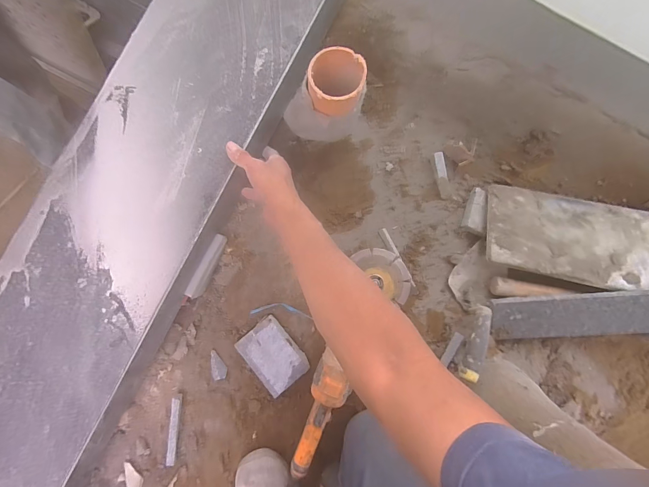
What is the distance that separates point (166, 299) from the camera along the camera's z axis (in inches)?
19.15

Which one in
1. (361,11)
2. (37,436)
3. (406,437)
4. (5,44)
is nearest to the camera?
(406,437)

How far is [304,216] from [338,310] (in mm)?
141

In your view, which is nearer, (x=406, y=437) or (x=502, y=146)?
(x=406, y=437)

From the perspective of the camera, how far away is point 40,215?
1.535 ft

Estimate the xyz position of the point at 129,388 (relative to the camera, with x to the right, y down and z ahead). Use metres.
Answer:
(-0.312, 0.232, 0.511)

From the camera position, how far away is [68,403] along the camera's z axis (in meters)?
0.462

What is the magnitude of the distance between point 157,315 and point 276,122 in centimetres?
36.8

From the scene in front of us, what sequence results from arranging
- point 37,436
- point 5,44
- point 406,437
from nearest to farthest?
point 406,437 → point 37,436 → point 5,44

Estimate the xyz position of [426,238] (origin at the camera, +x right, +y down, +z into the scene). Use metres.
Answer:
(0.193, -0.010, 0.603)

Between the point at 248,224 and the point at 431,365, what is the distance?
408 millimetres

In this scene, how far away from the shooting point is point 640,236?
0.578 metres

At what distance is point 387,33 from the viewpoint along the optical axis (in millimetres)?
592

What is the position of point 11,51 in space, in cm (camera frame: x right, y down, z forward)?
(-100.4, -61.4, 102.3)

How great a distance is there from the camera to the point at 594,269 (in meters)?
0.554

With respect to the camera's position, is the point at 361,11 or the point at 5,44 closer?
the point at 361,11

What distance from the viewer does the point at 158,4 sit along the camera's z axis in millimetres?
495

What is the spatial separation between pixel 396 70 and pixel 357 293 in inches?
18.75

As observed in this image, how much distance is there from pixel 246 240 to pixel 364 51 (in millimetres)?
420

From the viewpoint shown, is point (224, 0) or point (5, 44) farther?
point (5, 44)

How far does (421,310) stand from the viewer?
0.572m

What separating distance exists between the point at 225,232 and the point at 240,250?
0.043 metres

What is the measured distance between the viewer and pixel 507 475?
18.5 centimetres
